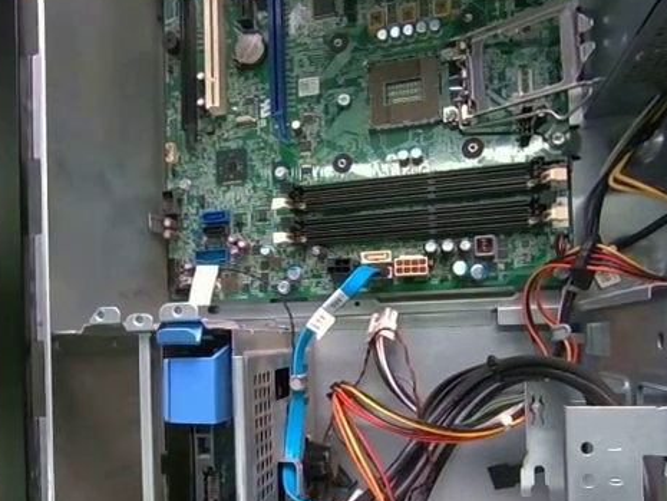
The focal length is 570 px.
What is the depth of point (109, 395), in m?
0.327
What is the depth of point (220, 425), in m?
0.234
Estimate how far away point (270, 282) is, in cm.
37.1
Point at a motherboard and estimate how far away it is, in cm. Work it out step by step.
Location: (360, 122)
Opposite edges: (167, 139), (568, 139)
Size in the image = 568 − 167 = 401 px
Actual size ≈ 25.0 cm
Depth = focal length × actual size ÷ size in the image = 570 × 25.0 ÷ 401 = 35.5 cm
